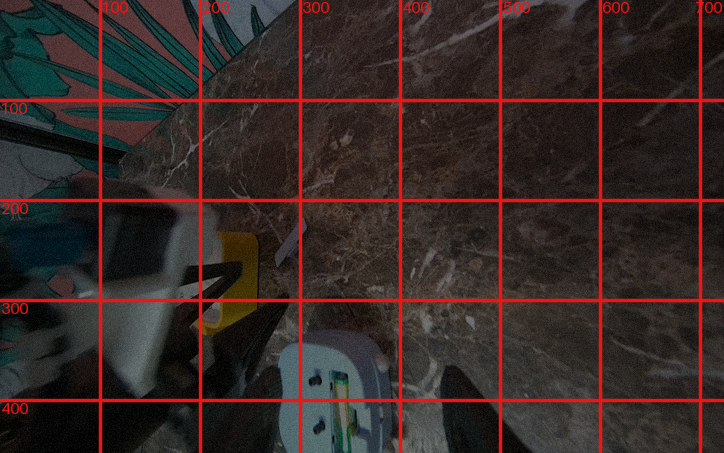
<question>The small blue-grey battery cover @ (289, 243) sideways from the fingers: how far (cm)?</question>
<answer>Left 7.5 cm</answer>
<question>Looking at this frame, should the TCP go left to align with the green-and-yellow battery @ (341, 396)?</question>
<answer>Yes</answer>
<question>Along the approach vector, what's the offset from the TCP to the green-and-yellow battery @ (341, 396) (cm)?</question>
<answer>4.8 cm</answer>
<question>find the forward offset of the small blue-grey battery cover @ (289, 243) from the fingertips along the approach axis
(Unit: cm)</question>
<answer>17.3 cm</answer>
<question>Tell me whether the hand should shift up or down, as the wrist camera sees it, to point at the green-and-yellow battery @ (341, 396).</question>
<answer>Down</answer>
